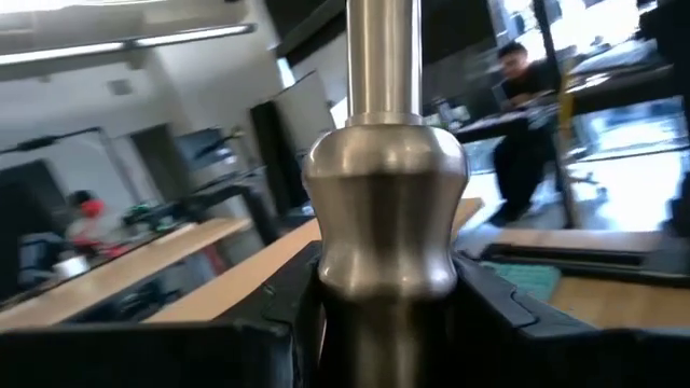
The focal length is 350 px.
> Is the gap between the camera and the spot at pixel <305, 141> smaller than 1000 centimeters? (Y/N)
Y
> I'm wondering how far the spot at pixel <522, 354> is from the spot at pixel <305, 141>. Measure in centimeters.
420.9 centimeters
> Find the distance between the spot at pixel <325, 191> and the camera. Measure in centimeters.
7.7 centimeters
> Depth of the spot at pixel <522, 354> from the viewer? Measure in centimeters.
5.4 centimeters
